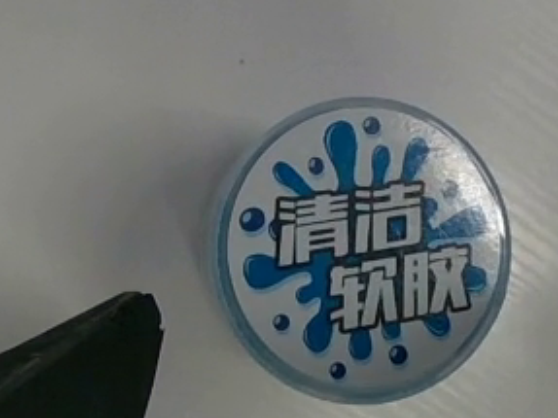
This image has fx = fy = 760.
Q1. Give the depth of pixel (234, 251) relative to the camera. A rough figure will do.
A1. 15 centimetres

Q2. between pixel (364, 360) and pixel (209, 226) which is further from camera
A2. pixel (209, 226)

Q3. Estimate depth: pixel (34, 226). A rough figure will do.
A3. 22 centimetres

